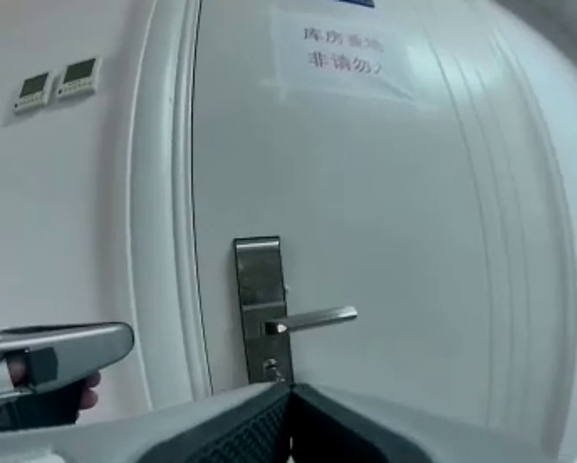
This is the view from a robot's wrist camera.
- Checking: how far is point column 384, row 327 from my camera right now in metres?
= 0.386
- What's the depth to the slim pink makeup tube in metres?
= Not found
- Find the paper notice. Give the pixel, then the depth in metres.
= column 346, row 59, 0.460 metres
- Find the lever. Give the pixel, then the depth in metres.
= column 321, row 317, 0.315 metres
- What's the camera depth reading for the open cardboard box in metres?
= No open cardboard box in this image
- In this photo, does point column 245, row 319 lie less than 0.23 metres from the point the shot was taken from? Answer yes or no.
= No
